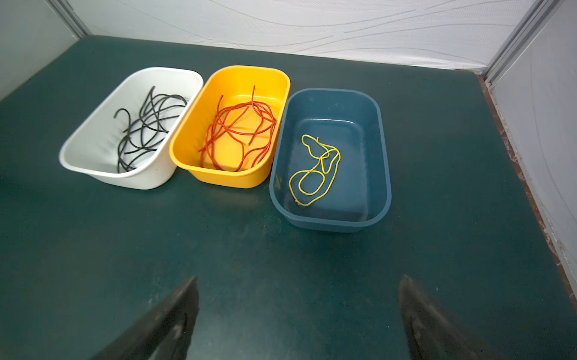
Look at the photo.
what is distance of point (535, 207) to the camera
32.1 centimetres.
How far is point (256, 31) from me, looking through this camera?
54.9 centimetres.
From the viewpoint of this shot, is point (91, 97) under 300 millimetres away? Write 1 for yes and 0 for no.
0
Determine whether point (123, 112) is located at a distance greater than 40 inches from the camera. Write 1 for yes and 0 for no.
0
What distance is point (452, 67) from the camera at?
52.6 centimetres.
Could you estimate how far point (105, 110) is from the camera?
37.7 centimetres.
